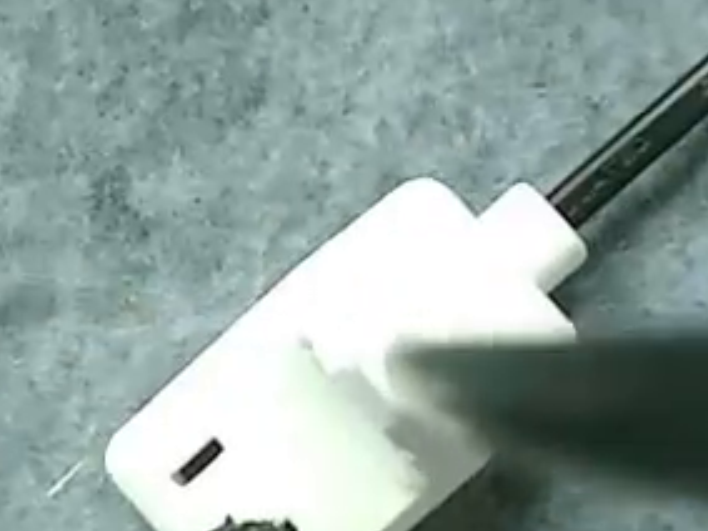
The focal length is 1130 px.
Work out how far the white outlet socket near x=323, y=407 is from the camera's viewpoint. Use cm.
12 cm
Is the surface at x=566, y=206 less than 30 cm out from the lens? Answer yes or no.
Yes
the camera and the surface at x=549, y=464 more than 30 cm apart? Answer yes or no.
No
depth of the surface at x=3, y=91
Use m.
0.15 m
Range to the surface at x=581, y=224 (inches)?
5 in
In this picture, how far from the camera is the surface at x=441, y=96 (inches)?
6 in
